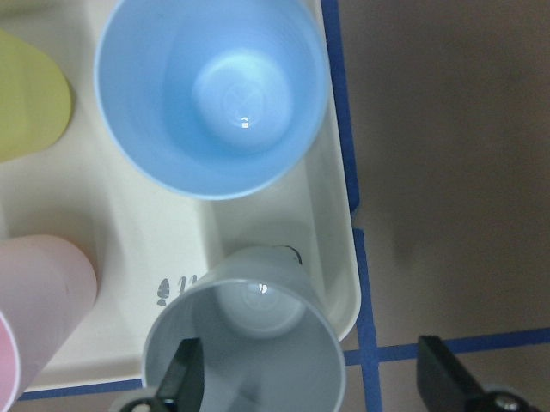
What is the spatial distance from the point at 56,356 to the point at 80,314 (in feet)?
0.169

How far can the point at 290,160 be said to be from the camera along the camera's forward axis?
13.4 centimetres

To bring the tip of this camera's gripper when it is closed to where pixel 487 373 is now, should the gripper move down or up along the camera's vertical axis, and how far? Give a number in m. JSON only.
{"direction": "down", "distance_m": 0.041}

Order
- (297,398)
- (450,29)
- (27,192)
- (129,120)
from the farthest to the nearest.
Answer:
(27,192), (450,29), (297,398), (129,120)

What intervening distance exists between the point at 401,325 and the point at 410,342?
12mm

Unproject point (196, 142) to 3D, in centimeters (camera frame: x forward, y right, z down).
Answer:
(19.2, -3.9, -3.1)

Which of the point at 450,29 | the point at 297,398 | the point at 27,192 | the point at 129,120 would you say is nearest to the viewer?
the point at 129,120

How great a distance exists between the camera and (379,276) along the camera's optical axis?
226 millimetres

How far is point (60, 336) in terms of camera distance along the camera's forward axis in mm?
189

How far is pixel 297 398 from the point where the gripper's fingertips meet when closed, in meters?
0.027

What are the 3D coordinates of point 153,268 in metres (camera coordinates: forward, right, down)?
(0.228, -0.071, 0.035)

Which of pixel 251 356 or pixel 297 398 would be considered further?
pixel 251 356

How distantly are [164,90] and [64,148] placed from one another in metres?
0.081

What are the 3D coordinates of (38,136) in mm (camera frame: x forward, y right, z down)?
(189, -113, -34)

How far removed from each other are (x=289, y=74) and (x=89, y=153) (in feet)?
0.381

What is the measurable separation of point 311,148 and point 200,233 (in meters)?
0.077

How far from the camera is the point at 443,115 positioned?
0.682 feet

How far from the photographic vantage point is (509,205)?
0.216 meters

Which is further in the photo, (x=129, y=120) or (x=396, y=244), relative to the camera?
(x=396, y=244)

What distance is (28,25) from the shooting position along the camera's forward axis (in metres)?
0.205

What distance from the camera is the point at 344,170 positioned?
0.216m

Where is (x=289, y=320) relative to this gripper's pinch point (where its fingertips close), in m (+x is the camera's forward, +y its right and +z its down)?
(0.069, -0.006, 0.008)

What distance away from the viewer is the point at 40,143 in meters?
0.197

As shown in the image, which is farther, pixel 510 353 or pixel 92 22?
pixel 510 353

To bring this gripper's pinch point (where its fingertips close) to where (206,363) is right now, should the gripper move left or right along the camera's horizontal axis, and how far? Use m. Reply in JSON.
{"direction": "left", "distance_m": 0.046}

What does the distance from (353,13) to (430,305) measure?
0.539 feet

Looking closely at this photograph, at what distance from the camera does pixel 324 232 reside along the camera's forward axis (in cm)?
22.0
